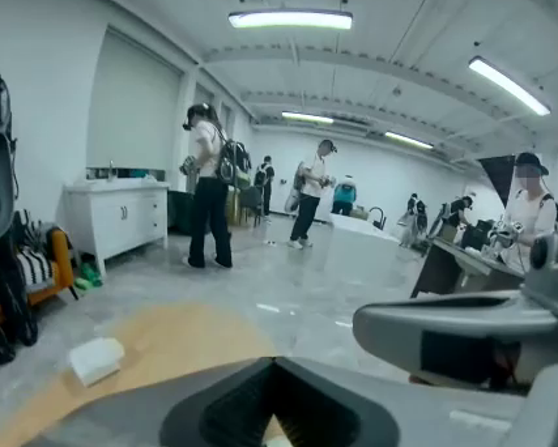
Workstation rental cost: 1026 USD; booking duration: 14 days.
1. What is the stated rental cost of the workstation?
1026 USD
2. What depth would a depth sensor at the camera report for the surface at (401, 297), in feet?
6.1
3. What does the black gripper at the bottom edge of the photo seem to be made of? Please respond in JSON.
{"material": "plastic or rubber"}
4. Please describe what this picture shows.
The picture shows a bright, white-walled room in which several people, some wearing caps and backpacks, stand around furniture and work surfaces, with part of a gripper visible in the foreground.
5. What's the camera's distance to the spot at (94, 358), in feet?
0.8
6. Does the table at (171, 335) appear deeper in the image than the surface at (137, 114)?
No
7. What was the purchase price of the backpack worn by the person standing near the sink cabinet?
The photo cannot show that.
